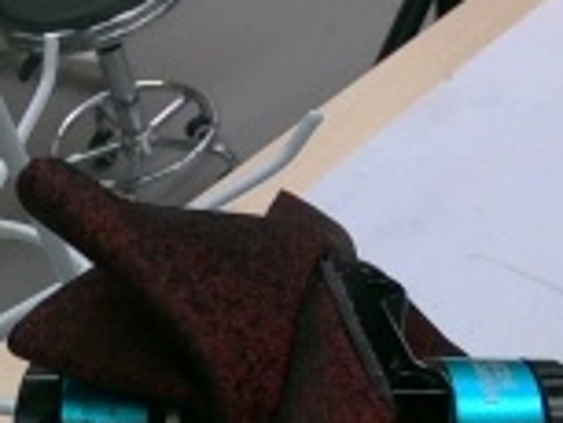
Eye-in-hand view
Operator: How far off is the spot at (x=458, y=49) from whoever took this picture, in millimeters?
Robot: 617mm.
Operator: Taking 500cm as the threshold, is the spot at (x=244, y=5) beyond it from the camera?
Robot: No.
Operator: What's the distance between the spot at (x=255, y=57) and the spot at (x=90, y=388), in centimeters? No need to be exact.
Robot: 189cm.
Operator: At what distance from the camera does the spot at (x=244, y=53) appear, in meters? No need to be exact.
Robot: 1.95m.
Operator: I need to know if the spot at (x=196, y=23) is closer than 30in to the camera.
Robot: No.
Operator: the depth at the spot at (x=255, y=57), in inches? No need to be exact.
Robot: 76in.
